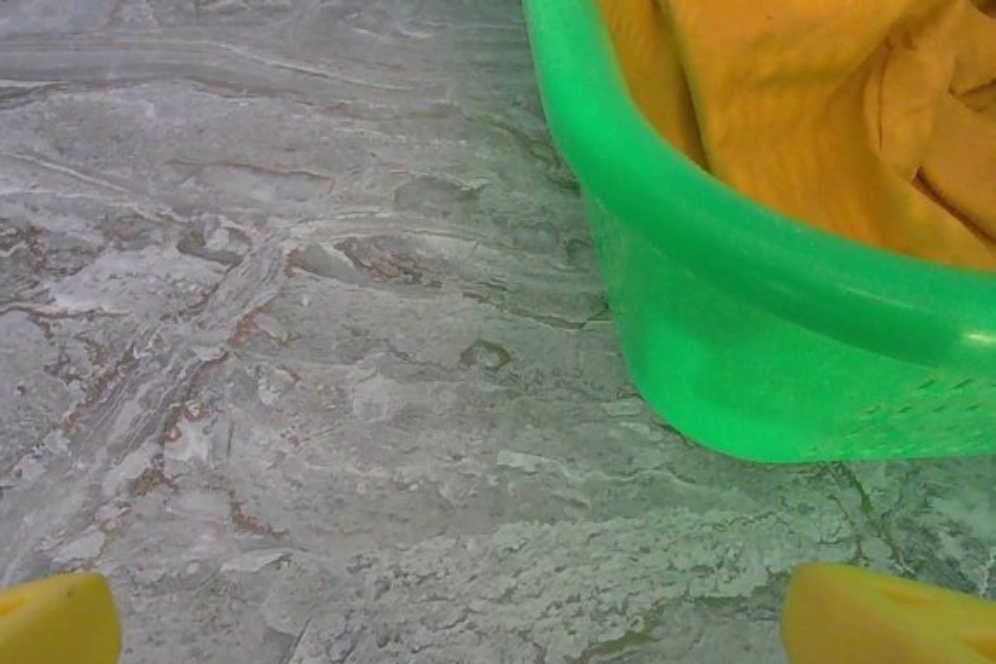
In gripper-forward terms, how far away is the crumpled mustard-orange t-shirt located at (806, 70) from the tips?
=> 152 mm
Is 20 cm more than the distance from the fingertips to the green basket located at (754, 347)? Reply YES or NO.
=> YES
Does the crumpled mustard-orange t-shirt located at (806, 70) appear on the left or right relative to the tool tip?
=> right
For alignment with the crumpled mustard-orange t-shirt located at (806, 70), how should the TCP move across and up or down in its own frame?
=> right 111 mm, up 61 mm
